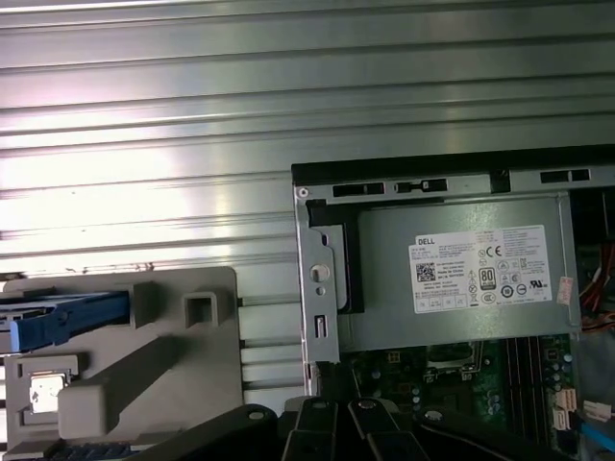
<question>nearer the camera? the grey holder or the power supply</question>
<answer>The power supply.</answer>
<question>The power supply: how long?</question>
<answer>About 12.0 centimeters.</answer>
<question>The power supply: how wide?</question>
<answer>About 7.8 centimeters.</answer>
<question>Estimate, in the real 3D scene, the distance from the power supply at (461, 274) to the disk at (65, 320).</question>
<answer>About 23.9 centimeters.</answer>
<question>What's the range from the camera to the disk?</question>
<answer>About 23.5 centimeters.</answer>
